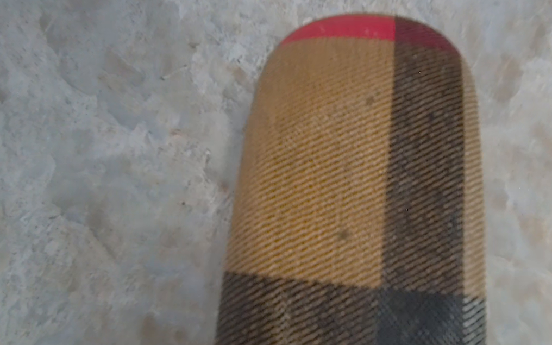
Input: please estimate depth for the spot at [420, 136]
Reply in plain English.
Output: In camera coordinates, the spot at [420, 136] has a depth of 8.2 cm.
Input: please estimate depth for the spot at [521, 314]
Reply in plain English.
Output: In camera coordinates, the spot at [521, 314] has a depth of 9.1 cm.
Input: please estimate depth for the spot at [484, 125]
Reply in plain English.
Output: In camera coordinates, the spot at [484, 125] has a depth of 11.0 cm.
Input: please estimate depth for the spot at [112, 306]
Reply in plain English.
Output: In camera coordinates, the spot at [112, 306] has a depth of 13.3 cm.
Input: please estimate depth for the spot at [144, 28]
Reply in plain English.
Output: In camera coordinates, the spot at [144, 28] has a depth of 16.5 cm.
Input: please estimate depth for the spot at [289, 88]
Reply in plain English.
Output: In camera coordinates, the spot at [289, 88] has a depth of 9.9 cm.
